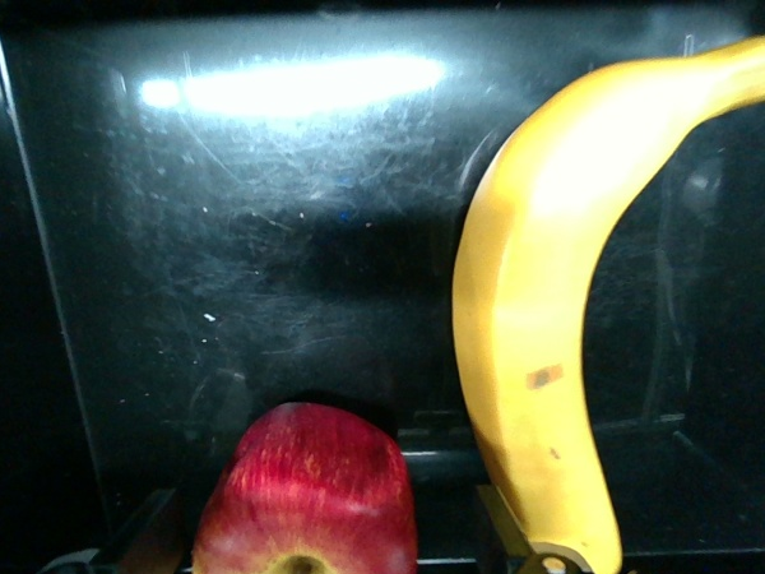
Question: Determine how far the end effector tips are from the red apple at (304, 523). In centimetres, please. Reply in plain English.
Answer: The straight-line distance between the gripper tips and the red apple at (304, 523) is 3.1 cm.

